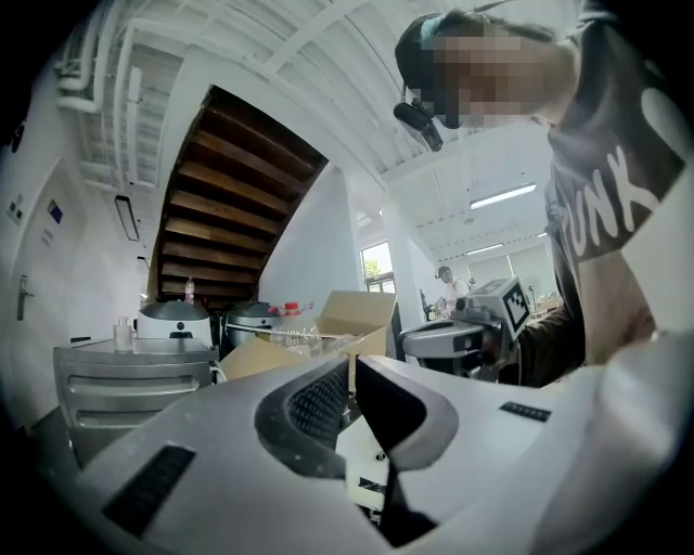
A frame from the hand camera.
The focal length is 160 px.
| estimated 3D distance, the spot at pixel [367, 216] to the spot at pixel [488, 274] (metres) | 5.89 |
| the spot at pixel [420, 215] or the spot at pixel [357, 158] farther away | spot at pixel [420, 215] |
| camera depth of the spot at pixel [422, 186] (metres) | 2.25 |
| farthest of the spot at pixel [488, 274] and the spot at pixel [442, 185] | spot at pixel [488, 274] |
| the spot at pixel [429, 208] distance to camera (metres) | 2.86 |
